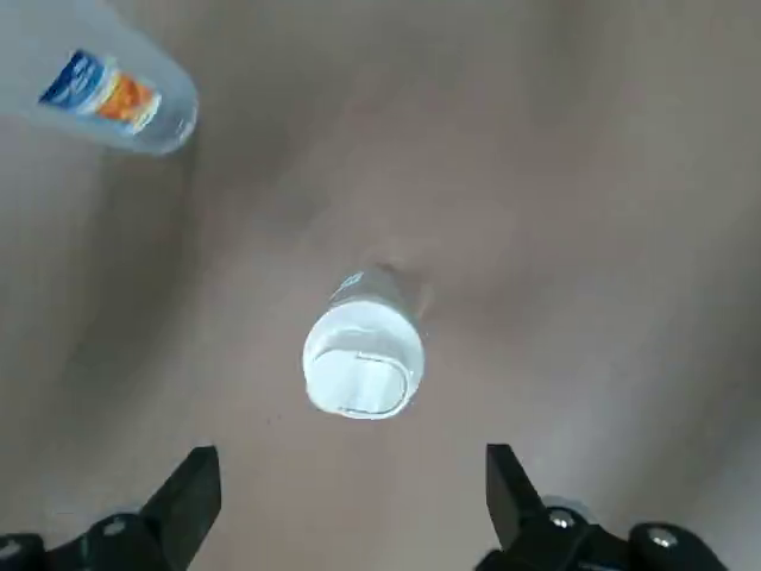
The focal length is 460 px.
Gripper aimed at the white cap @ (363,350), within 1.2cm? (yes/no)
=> no
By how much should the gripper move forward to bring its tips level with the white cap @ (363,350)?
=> 4.4cm
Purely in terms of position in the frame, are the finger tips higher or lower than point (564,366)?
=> lower
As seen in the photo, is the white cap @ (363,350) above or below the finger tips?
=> above
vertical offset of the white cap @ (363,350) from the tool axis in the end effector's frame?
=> 2.3cm up
